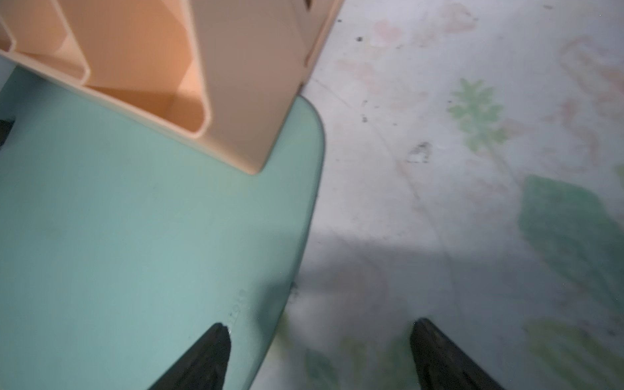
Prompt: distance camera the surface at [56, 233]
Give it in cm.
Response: 15.9 centimetres

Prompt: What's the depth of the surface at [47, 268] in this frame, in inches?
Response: 6.1 inches

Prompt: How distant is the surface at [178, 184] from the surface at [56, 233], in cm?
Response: 10.8 centimetres

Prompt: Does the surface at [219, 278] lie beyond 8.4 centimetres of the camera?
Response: yes

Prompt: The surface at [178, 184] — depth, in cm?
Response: 14.0 centimetres

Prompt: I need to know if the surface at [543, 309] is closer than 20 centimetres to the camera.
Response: yes

